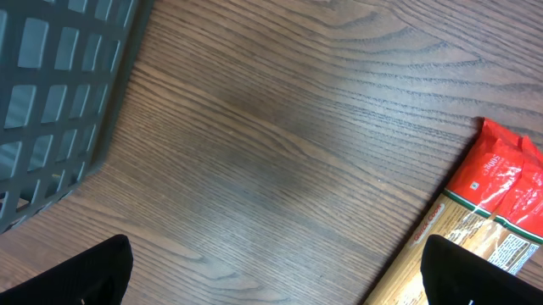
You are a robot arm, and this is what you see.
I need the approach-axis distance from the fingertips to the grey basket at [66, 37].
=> Approx. 10.5cm.
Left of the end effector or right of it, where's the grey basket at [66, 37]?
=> Left for the grey basket at [66, 37].
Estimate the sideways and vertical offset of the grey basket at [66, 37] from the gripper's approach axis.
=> Move the gripper 12.2cm to the left and 6.3cm up.
